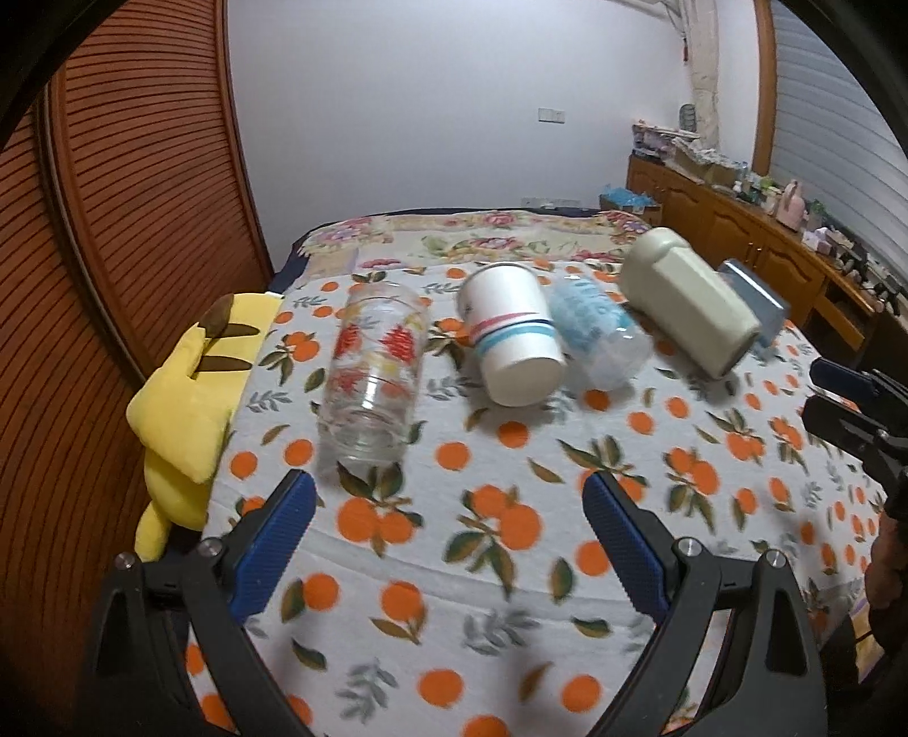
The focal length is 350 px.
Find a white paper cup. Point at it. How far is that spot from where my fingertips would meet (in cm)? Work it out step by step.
Where the fingertips would meet: pixel (450, 468), depth ≈ 13.1 cm
White paper cup: pixel (510, 334), depth ≈ 21.0 cm
Ahead = object depth - fingertip depth = 21.0 - 13.1 = 7.9 cm
Right of the fingertips ≈ 3.7 cm
Down from the fingertips ≈ -6.1 cm
Total distance = √(ahead² + right² + down²) = √(7.9² + 3.7² + (-6.1)²) = 10.6 cm
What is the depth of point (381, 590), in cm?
14.9
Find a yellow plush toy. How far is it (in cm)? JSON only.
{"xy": [187, 397], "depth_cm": 33.1}
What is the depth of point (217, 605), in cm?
4.6
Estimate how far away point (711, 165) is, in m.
1.14
